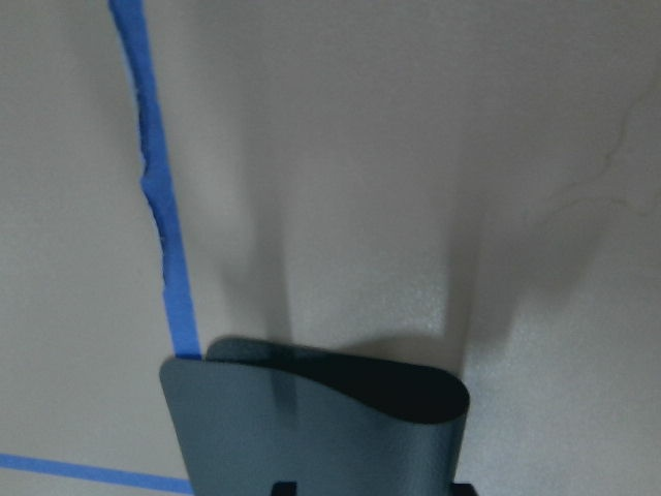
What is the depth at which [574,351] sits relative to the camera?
14.7 cm

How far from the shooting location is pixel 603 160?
0.119m

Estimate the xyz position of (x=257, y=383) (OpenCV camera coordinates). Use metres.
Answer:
(-0.025, 0.048, 0.165)

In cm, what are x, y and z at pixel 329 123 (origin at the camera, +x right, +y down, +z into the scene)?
(0.0, -3.2, 12.4)

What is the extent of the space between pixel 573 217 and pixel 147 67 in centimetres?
11.9

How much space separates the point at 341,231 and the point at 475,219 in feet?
0.123

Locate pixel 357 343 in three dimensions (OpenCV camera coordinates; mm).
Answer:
(9, 32, 158)

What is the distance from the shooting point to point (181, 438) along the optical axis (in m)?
0.187

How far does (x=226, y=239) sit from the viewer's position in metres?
0.146

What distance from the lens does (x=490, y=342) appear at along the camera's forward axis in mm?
150

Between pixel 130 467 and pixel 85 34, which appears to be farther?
pixel 130 467

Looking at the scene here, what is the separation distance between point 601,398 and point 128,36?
17.6 cm

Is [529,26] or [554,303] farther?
[554,303]

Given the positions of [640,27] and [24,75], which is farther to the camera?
[24,75]

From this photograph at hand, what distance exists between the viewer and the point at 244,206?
13.9 centimetres

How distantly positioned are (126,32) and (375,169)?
0.072m

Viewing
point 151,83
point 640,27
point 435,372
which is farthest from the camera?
point 435,372

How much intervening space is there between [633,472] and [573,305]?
0.079 meters

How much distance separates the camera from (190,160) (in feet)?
0.442

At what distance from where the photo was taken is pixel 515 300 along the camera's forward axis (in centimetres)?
14.1

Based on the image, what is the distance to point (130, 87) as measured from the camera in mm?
127

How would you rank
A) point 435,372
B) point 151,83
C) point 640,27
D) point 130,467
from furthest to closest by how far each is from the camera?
point 130,467 → point 435,372 → point 151,83 → point 640,27

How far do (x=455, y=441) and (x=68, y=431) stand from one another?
6.37 inches
